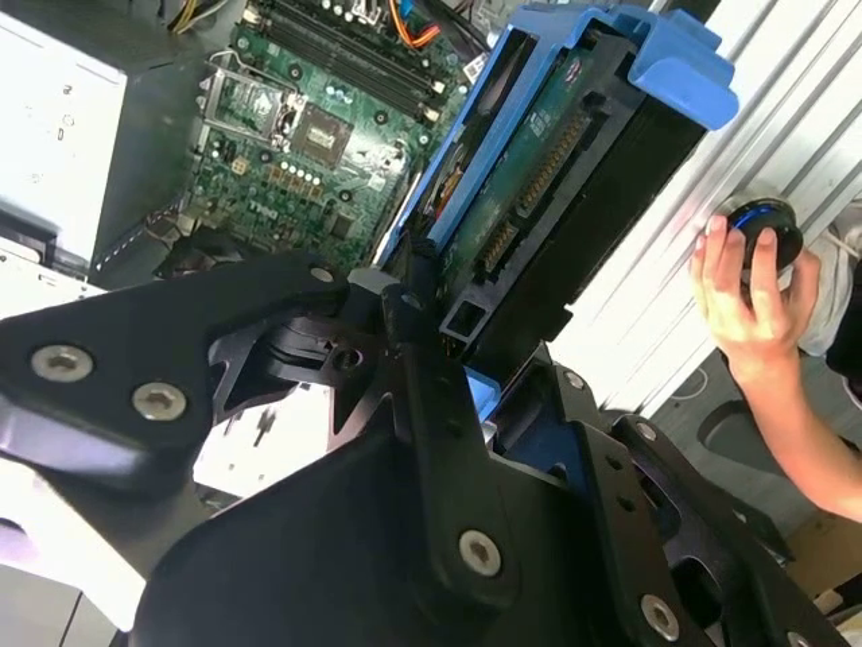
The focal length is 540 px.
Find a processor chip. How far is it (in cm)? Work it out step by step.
Position in the image: (321, 135)
Edges: (299, 125), (346, 147)
Apparent size = √((346 − 299)² + (147 − 125)²) = 52 px
True size ≈ 4.1 cm
Depth = focal length × true size ÷ apparent size = 540 × 4.1 ÷ 52 = 42.6 cm
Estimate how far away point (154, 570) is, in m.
0.056
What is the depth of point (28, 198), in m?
0.332
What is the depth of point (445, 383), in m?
0.091
